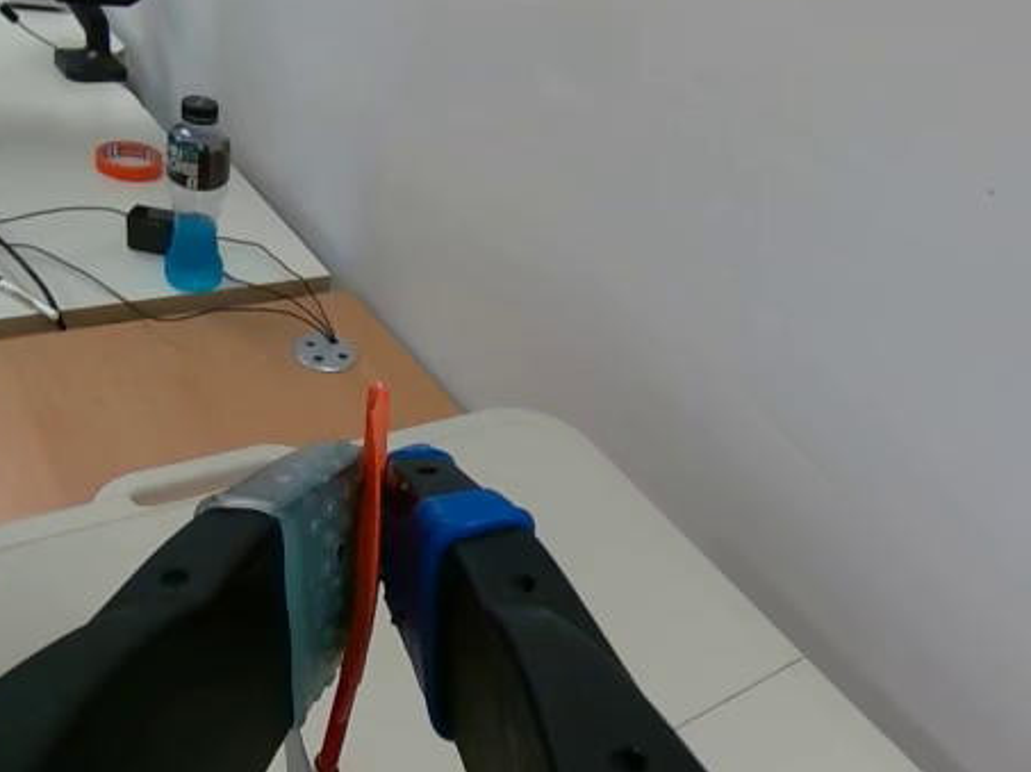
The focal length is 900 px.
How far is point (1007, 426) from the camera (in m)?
0.561
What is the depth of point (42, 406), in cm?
88.6
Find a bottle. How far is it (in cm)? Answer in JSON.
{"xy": [199, 158], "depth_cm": 96.9}
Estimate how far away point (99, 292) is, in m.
1.028
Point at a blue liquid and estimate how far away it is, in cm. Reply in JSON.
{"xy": [192, 260], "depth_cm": 106.6}
